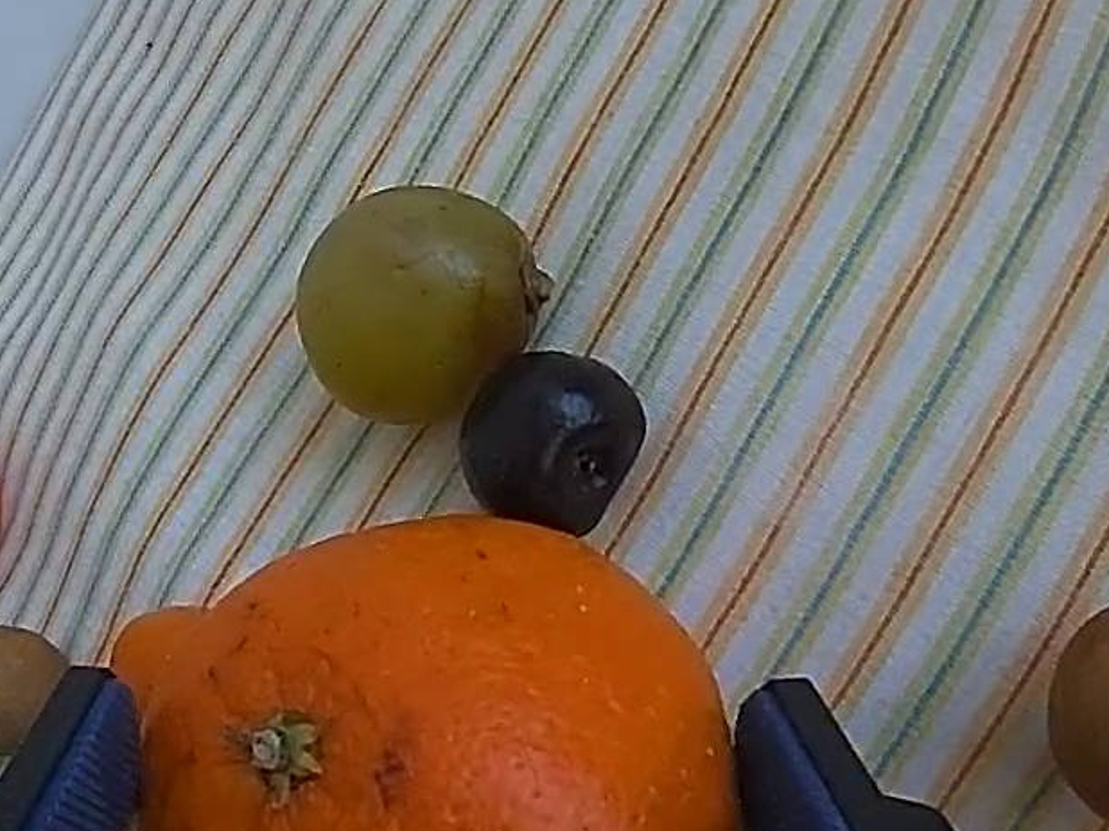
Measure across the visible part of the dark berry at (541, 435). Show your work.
Actual span ~ 2.1 cm
Edge pixels: (466, 411), (633, 466)
Apparent span = sqrt((633 - 466)**2 + (466 - 411)**2) = 176 px
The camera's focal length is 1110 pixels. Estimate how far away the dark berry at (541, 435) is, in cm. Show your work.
Depth = focal length * actual span / apparent span = 1110 * 2.1 / 176 = 13.2 cm
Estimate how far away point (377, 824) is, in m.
0.09
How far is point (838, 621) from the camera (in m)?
0.12
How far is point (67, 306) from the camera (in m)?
0.21
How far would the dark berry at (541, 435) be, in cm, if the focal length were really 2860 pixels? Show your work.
Depth = focal length * actual span / apparent span = 2860 * 2.1 / 176 = 34.1 cm
